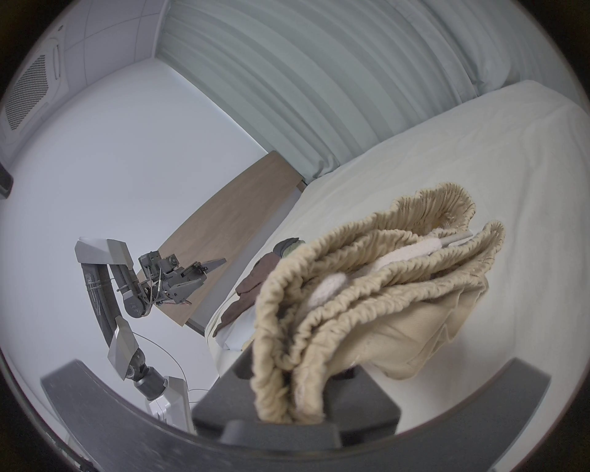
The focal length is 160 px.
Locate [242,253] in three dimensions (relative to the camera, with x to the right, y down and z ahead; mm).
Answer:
(-349, 111, 1040)

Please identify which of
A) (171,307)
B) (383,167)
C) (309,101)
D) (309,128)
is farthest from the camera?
(309,128)

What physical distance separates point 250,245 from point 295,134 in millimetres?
944

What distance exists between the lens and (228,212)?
103.6cm

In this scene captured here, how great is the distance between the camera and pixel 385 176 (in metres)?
0.56

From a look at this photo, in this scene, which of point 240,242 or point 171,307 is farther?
point 240,242

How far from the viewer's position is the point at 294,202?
1.39 m

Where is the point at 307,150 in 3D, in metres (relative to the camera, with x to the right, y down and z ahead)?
(0.109, -0.713, 1.231)

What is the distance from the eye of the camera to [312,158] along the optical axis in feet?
4.15

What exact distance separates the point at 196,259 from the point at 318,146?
121.3 centimetres

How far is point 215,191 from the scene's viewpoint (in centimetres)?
106.6

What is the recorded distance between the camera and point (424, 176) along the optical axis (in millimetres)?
381

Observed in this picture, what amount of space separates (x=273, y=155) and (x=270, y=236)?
750 millimetres

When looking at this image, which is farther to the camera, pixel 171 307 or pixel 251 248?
pixel 251 248

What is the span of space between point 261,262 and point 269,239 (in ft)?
1.25

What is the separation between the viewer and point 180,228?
84.9cm

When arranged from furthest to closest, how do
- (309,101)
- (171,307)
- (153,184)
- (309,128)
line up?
(309,128), (309,101), (153,184), (171,307)

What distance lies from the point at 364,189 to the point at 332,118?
73.2cm

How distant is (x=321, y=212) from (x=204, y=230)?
72.0 cm

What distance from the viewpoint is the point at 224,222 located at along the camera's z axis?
1007 millimetres

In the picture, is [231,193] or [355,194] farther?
[231,193]

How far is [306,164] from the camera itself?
1.32 metres

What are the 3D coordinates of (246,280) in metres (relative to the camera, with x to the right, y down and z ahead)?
(-0.196, 0.180, 0.634)
